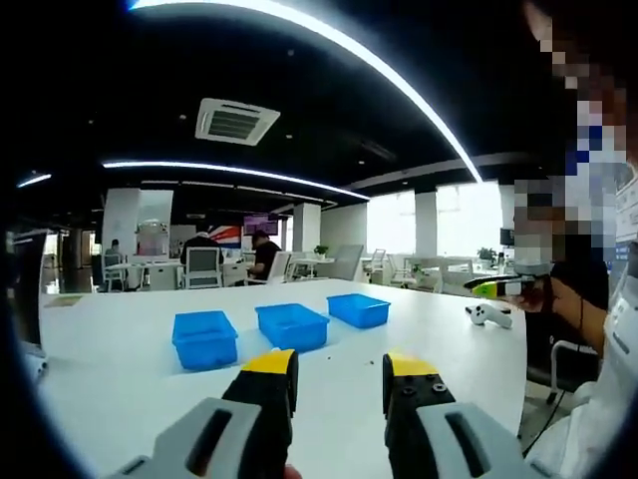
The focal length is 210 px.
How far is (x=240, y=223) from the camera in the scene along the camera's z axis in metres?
5.042

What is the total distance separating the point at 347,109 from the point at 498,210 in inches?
132.88

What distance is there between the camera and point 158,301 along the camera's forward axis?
0.608m

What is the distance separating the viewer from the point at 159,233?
2.685 meters

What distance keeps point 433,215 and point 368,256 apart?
182.2cm

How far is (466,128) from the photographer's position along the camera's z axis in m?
2.168

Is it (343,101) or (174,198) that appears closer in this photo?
(343,101)

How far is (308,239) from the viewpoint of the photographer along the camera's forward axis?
5.182 m

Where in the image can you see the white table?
(120, 369)

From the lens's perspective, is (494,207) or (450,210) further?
(450,210)

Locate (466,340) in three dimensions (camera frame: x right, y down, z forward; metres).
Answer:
(0.309, 0.199, 0.395)

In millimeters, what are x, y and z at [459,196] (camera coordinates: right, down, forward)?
(2613, -1248, 3730)

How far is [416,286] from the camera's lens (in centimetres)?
397.9

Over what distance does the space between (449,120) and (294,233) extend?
4.219 meters

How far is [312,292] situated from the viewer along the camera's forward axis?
0.993 m

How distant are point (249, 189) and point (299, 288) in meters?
4.186

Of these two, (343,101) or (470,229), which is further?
(470,229)

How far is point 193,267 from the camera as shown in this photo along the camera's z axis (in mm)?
2130
